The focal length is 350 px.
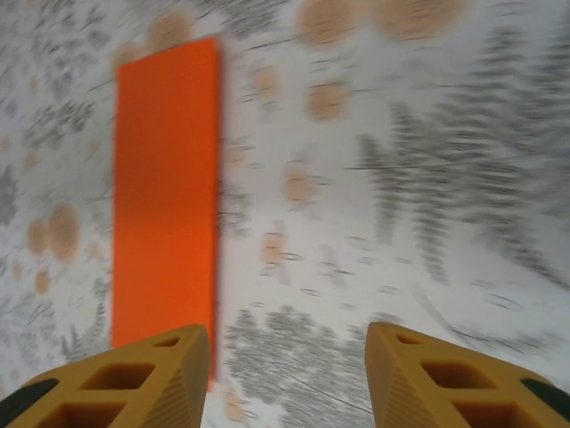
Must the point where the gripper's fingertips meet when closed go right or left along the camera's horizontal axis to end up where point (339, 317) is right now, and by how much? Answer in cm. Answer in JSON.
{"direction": "right", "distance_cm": 2.5}

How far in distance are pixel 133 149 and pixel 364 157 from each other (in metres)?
0.158

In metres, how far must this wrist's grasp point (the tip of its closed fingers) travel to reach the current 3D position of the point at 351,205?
0.083

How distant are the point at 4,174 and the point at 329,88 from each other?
0.330 meters

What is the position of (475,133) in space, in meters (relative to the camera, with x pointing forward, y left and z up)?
(0.136, -0.074, 0.031)

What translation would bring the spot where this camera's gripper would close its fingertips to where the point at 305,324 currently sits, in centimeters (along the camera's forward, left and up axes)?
(8.2, -0.9, -2.1)

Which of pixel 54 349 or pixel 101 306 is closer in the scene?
pixel 101 306

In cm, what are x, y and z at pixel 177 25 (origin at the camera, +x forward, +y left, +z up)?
(21.1, 6.6, 11.4)

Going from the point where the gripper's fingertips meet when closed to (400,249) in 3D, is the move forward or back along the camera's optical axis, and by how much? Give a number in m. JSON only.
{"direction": "forward", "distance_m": 0.058}

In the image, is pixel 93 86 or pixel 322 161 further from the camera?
pixel 93 86

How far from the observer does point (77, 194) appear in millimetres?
270

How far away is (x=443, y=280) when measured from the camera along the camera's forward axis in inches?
5.64

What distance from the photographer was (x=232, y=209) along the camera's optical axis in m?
0.195

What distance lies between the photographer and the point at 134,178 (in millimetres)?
234

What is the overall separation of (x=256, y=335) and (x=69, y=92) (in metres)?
0.235

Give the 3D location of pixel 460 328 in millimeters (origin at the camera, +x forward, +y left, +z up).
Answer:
(141, -71, -46)

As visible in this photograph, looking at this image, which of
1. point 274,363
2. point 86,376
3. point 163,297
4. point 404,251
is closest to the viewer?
point 86,376

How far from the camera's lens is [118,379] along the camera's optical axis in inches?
2.87

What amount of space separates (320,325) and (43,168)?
0.268 meters

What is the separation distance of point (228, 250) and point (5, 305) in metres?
0.283

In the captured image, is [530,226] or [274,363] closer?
[530,226]

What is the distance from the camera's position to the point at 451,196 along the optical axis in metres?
0.141

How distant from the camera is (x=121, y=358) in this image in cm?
7.3

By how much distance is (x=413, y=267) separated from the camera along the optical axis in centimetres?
14.9

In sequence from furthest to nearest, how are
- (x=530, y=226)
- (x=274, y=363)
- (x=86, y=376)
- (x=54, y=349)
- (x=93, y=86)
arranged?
(x=54, y=349) > (x=93, y=86) > (x=274, y=363) > (x=530, y=226) > (x=86, y=376)

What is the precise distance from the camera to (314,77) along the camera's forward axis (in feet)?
0.552

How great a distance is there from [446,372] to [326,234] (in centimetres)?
9.9
